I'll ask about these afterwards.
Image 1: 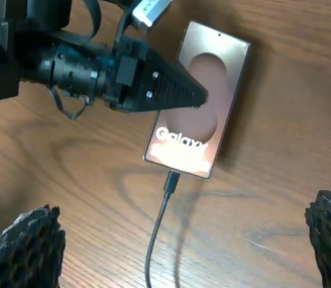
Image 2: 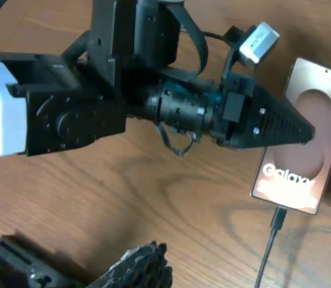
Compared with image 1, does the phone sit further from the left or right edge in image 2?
Left
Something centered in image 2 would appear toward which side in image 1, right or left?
Left
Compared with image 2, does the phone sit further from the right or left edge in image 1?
Right
